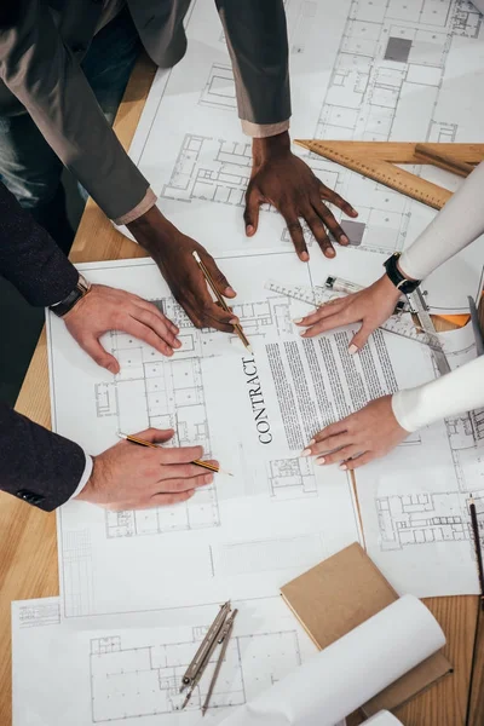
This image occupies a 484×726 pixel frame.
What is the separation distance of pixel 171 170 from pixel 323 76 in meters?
0.43

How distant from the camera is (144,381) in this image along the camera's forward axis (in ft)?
4.53

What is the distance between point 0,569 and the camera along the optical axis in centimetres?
123

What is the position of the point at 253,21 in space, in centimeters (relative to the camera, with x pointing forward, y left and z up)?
(146, -2, 66)

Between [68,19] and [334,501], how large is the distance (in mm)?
1060

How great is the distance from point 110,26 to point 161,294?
694 mm

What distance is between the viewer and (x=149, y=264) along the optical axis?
150 centimetres

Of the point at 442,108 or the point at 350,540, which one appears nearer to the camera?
the point at 350,540

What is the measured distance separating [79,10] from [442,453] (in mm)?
1102

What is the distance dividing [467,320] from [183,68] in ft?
2.82

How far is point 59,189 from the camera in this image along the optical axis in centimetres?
237

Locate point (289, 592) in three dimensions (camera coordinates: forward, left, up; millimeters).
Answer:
(1205, -76, -367)

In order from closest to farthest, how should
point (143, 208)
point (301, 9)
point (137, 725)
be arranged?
point (137, 725) < point (143, 208) < point (301, 9)

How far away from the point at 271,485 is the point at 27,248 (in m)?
0.62

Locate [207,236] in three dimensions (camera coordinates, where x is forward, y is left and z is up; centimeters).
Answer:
(153, 7, 26)

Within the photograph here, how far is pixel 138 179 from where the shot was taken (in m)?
1.46

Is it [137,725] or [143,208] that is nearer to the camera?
[137,725]

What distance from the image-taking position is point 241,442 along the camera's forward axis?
1326 millimetres

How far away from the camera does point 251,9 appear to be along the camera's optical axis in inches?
56.7

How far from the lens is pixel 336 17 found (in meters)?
1.79

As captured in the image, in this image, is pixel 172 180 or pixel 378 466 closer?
pixel 378 466

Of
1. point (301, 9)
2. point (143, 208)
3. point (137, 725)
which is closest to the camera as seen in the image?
point (137, 725)

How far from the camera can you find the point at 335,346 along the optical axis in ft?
4.66
